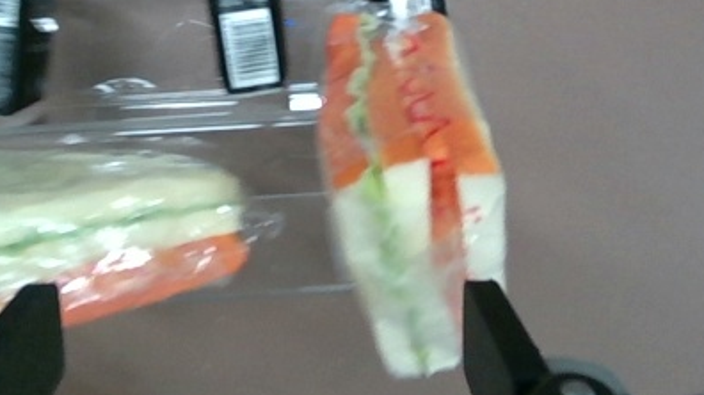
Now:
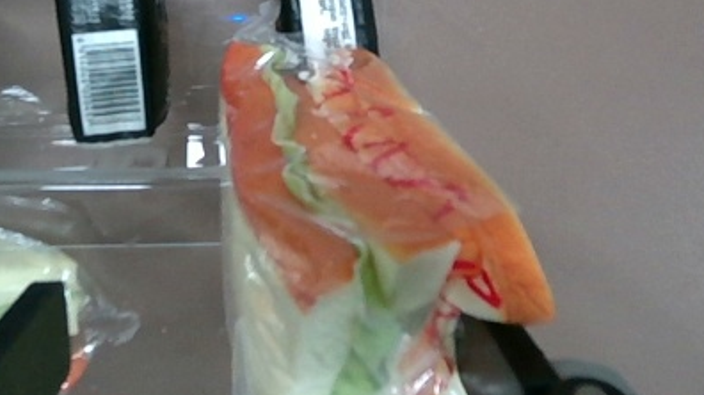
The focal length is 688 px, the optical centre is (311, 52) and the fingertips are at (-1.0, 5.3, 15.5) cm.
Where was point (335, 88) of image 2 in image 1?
[407, 47]
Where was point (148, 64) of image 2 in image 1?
[278, 33]
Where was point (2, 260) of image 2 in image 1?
[190, 174]
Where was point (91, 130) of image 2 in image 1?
[239, 84]
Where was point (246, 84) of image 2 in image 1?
[344, 45]
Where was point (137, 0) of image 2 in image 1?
out of view
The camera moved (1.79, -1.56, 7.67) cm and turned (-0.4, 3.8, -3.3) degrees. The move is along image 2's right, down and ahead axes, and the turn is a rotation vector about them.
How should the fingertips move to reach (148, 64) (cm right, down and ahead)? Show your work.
Match in image 1: (278, 33)
Lens distortion: small
Without the rotation = (278, 33) rotated by (0.4, -3.8, 3.3) degrees = (233, 25)
Disparity in x = 233 − 148 = 85 px
Pixels from centre = 233 − 311 = -78 px
Depth = (focal length × move right − pixels from centre × move ahead) ÷ disparity = (688 × 1.79 − (-78) × 7.67) ÷ 85 = (1231.52 − (-598.26)) ÷ 85 = 1829.78 ÷ 85 = 21.5 cm
Right of the camera = (x − centre x) × depth ÷ focal length = (148 − 311) × 21.5 ÷ 688 = -5.1 cm
Down from the camera = (y − centre y) × depth ÷ focal length = (64 − 52) × 21.5 ÷ 688 = 0.4 cm
Offset = (right, down, depth) − fingertips = (-5.1, 0.4, 21.5) − (-1.0, 5.3, 15.5) = (-4.1, -4.9, 6.0) cm
Between the fingers? no
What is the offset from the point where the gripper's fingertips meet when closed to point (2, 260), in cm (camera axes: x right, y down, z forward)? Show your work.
Match in image 1: (190, 174)
Lens distortion: small
Without the rotation = (190, 174) rotated by (0.4, -3.8, 3.3) degrees = (136, 162)
Disparity in x = 136 − 2 = 134 px
Pixels from centre = 136 − 311 = -175 px
Depth = (focal length × move right − pixels from centre × move ahead) ÷ disparity = (688 × 1.79 − (-175) × 7.67) ÷ 134 = (1231.52 − (-1342.25)) ÷ 134 = 2573.77 ÷ 134 = 19.2 cm
Right of the camera = (x − centre x) × depth ÷ focal length = (2 − 311) × 19.2 ÷ 688 = -8.6 cm
Down from the camera = (y − centre y) × depth ÷ focal length = (260 − 52) × 19.2 ÷ 688 = 5.8 cm
Offset = (right, down, depth) − fingertips = (-8.6, 5.8, 19.2) − (-1.0, 5.3, 15.5) = (-7.6, 0.5, 3.7) cm
Between the fingers? no
